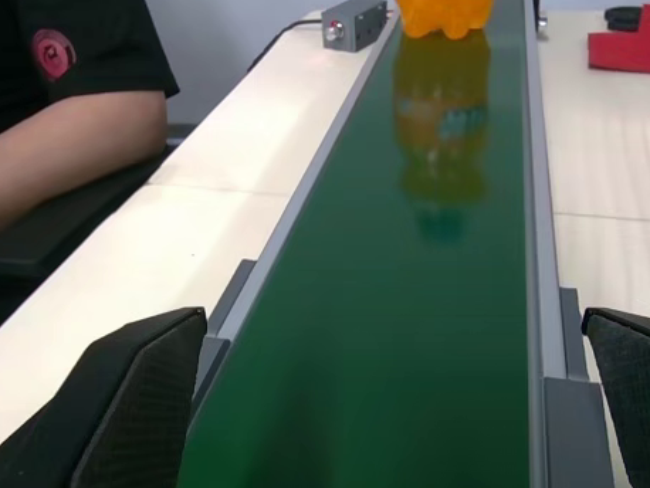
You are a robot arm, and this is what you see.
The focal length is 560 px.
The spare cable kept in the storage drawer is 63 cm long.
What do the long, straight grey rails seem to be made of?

The long grey rails seem to be made of metal.

Am I right that the grey box @ column 356, row 20 is closer to the camera than the point at column 554, row 485, or not?

No.

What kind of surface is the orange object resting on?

A shiny green conveyor belt

Judge whether the point at column 376, row 54 lies more than 30 in away from the camera.

No.

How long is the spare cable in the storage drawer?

The spare cable is 63 cm long.

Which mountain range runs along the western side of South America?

The Andes

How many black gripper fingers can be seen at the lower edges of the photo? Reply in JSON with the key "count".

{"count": 2}

